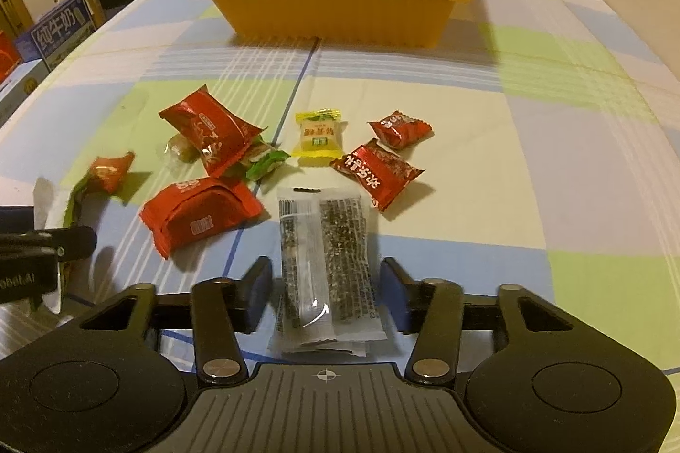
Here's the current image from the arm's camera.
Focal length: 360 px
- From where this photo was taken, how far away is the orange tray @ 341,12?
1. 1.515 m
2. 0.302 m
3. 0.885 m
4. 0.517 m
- 2.
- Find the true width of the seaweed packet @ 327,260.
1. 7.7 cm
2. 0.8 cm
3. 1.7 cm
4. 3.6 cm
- 4.
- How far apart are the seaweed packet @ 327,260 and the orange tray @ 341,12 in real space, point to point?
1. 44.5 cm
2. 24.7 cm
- 2.
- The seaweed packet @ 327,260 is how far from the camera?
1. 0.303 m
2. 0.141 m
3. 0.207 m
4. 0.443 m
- 2.
